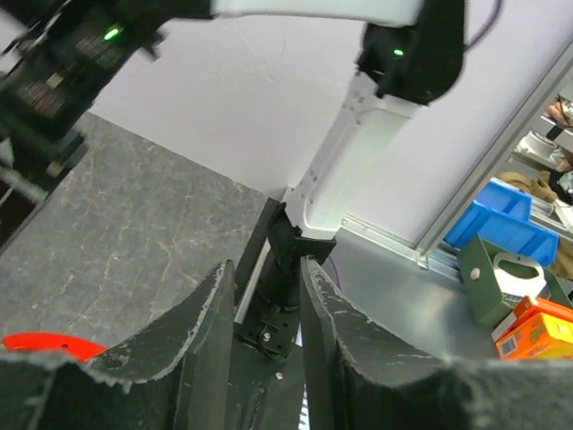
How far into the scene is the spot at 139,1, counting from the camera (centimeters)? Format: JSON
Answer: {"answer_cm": 30.9}
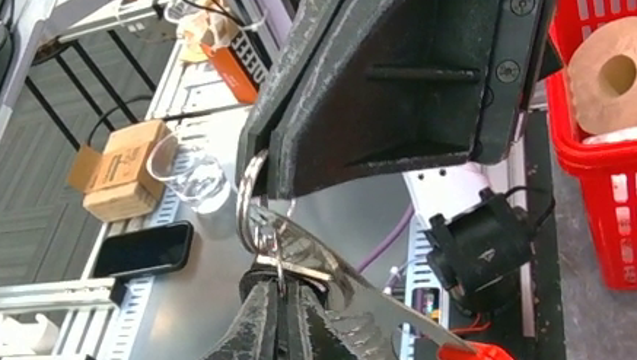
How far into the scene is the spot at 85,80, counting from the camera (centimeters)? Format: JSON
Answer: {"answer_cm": 248.2}
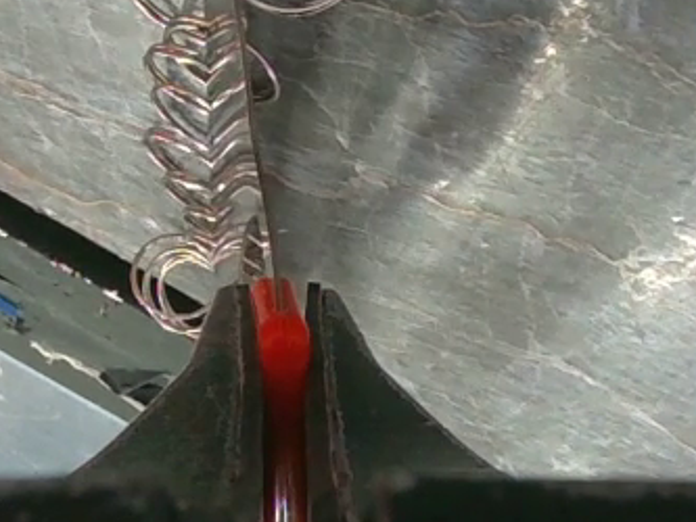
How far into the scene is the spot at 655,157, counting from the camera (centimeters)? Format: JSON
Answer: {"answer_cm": 14.2}
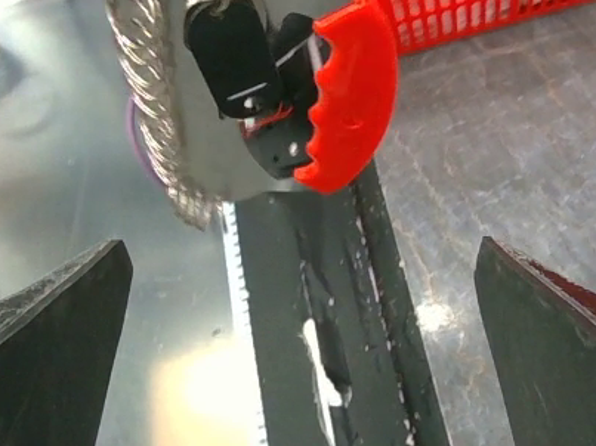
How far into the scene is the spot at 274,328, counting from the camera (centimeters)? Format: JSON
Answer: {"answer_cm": 55.5}
